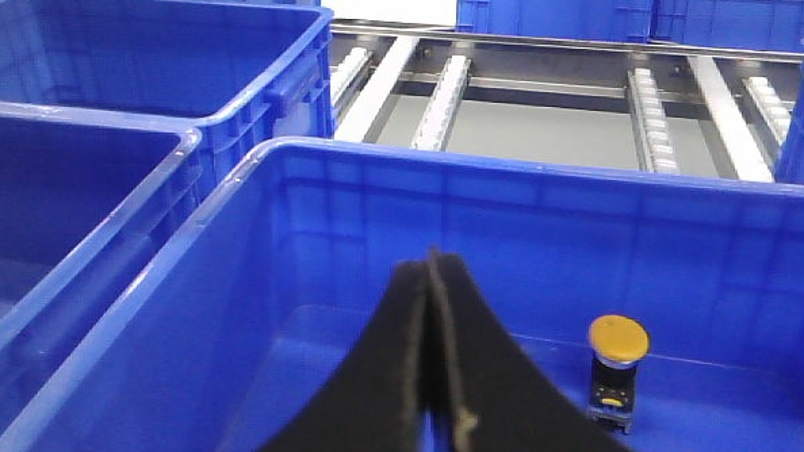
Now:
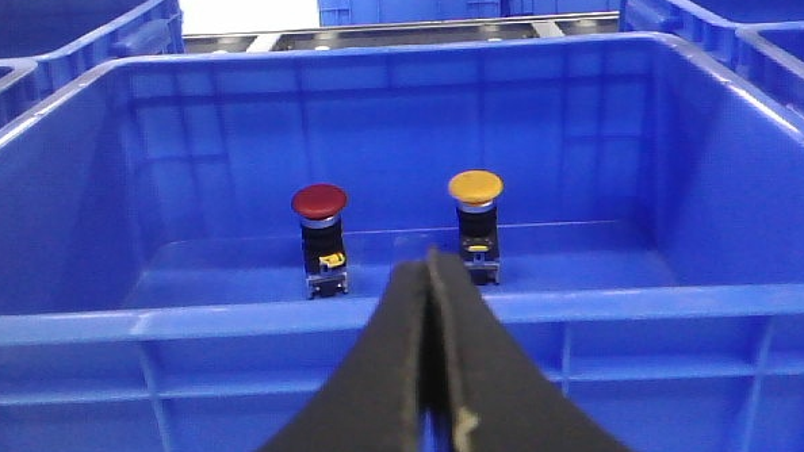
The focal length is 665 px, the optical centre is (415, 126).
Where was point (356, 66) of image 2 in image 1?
[506, 181]
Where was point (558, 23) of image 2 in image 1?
[716, 60]
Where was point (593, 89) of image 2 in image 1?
[765, 243]
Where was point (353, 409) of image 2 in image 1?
on the gripper
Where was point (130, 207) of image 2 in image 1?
[271, 280]
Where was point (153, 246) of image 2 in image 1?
[287, 311]
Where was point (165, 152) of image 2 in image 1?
[308, 227]
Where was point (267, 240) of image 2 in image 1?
hidden
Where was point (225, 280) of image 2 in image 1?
hidden
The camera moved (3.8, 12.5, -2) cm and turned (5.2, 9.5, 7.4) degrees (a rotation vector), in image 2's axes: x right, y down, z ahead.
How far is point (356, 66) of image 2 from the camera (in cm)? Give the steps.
In image 1: (506, 181)
Lens distortion: small
Without the rotation = (506, 181) rotated by (-5.2, -9.5, -7.4) degrees = (406, 236)
Parallax in y = 236 − 66 = 170 px
Pixels from centre = 236 − 126 = 110 px
Depth = (focal length × move down − pixels from centre × move ahead) ÷ parallax = (665 × 12.5 − 110 × (-2)) ÷ 170 = (8312.5 − (-220)) ÷ 170 = 8532.5 ÷ 170 = 50.2 cm
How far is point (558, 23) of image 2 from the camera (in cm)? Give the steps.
In image 1: (716, 60)
Lens distortion: small
Without the rotation = (716, 60) rotated by (-5.2, -9.5, -7.4) degrees = (584, 94)
Parallax in y = 94 − 23 = 71 px
Pixels from centre = 94 − 126 = -32 px
Depth = (focal length × move down − pixels from centre × move ahead) ÷ parallax = (665 × 12.5 − (-32) × (-2)) ÷ 71 = (8312.5 − 64) ÷ 71 = 8248.5 ÷ 71 = 116.2 cm
